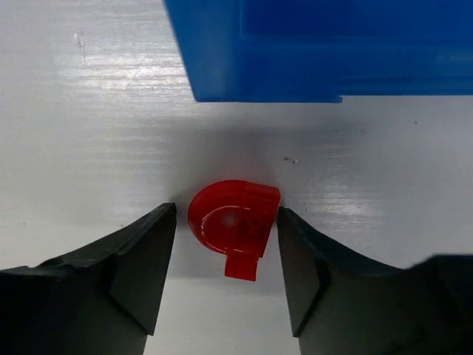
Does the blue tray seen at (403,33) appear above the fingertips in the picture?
Yes
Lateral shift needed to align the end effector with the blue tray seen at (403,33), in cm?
Right: 7.6 cm
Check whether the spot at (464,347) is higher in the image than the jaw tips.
No
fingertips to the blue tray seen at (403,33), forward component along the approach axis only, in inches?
1.7 in
